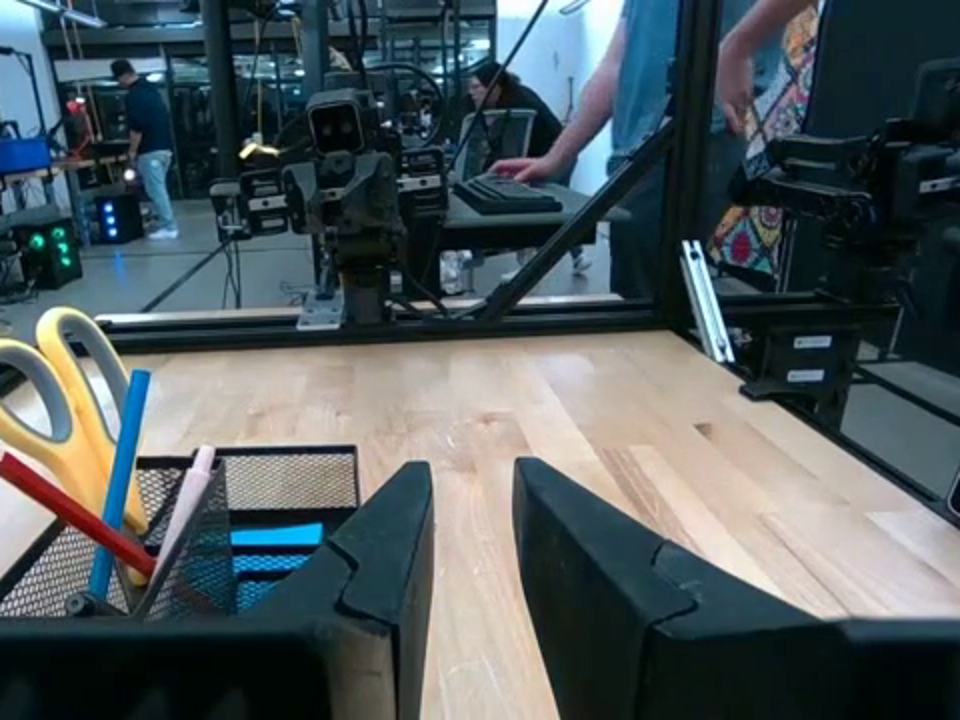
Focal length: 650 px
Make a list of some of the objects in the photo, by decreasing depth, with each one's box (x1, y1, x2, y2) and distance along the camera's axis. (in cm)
black computer tower: [96, 194, 144, 244]; 475.5 cm
black computer tower: [14, 220, 82, 290]; 445.1 cm
black keyboard: [452, 176, 562, 216]; 131.5 cm
pink marker: [154, 446, 216, 574]; 26.6 cm
blue pencil: [88, 370, 150, 598]; 25.6 cm

